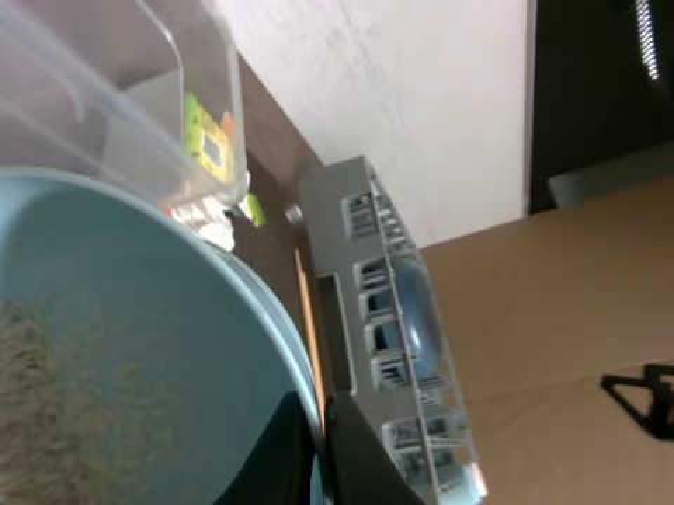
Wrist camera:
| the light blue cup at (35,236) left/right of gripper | Left |
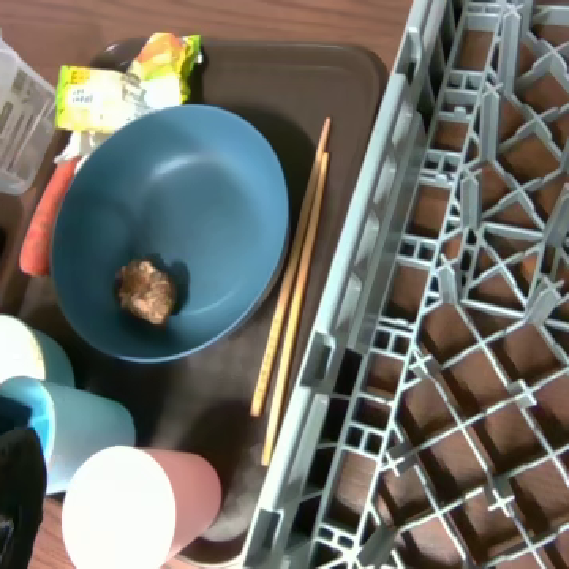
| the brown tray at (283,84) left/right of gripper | Left |
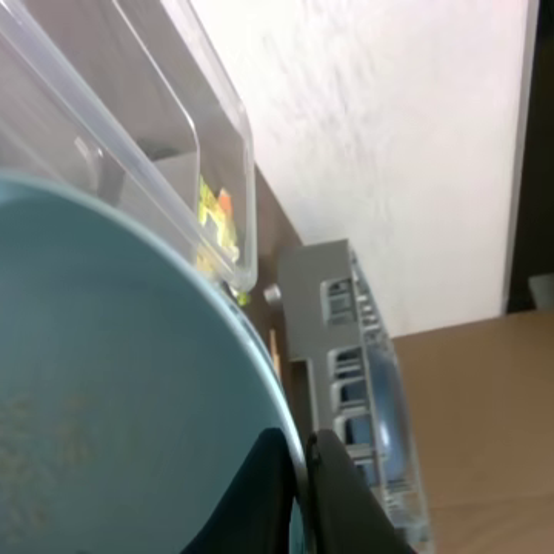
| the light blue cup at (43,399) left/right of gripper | Left |
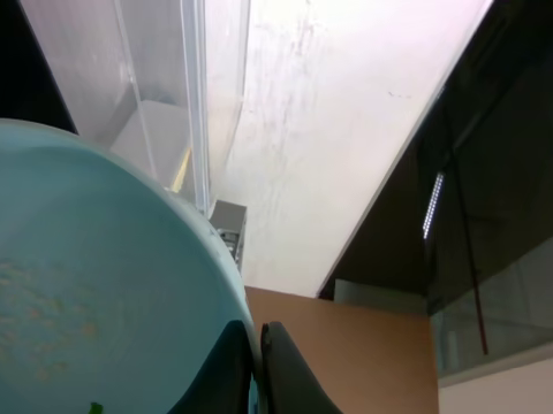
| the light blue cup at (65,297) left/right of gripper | Left |
